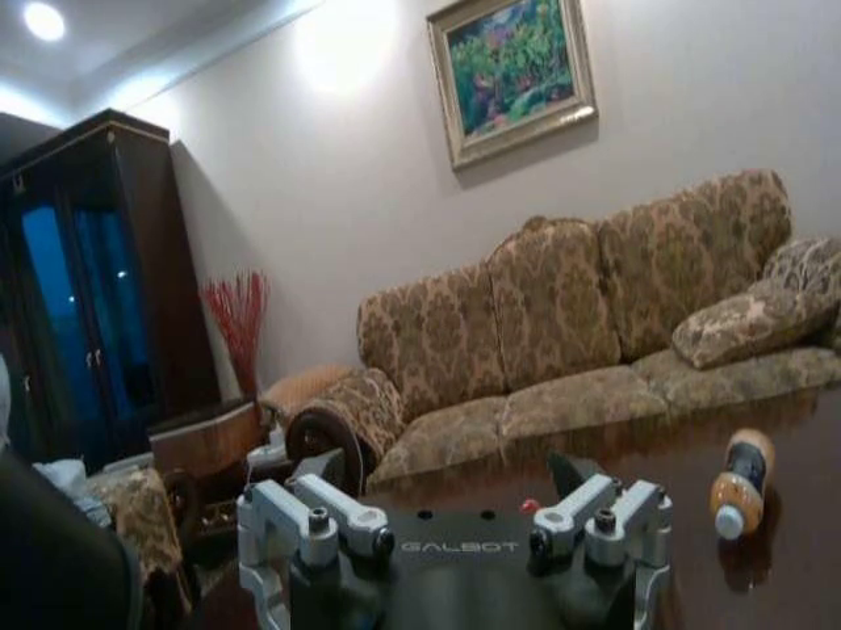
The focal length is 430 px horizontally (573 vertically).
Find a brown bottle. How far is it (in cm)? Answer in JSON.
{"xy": [739, 484], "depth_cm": 61.7}
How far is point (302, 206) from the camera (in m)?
2.641
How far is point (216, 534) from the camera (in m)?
1.915
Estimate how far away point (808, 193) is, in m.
2.031
